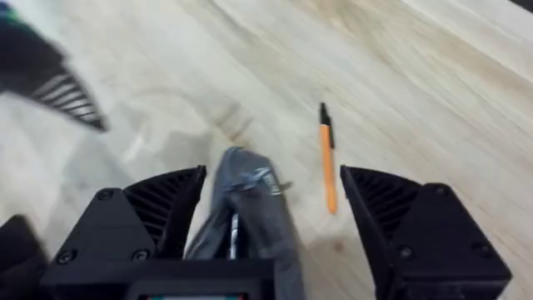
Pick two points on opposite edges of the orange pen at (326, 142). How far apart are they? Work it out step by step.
Real size ≈ 14.8 cm
Endpoints: (323, 102), (333, 213)
Size in pixels = √((333 − 323)² + (213 − 102)²) = 111 px
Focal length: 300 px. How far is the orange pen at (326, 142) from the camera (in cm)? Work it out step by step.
Distance = focal length × real size / size in pixels = 300 × 14.8 / 111 = 40.0 cm
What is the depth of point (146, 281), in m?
0.11
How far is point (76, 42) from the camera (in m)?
0.53
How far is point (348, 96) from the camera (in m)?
0.42
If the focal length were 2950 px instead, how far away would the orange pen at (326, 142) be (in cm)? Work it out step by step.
Distance = focal length × real size / size in pixels = 2950 × 14.8 / 111 = 393.3 cm
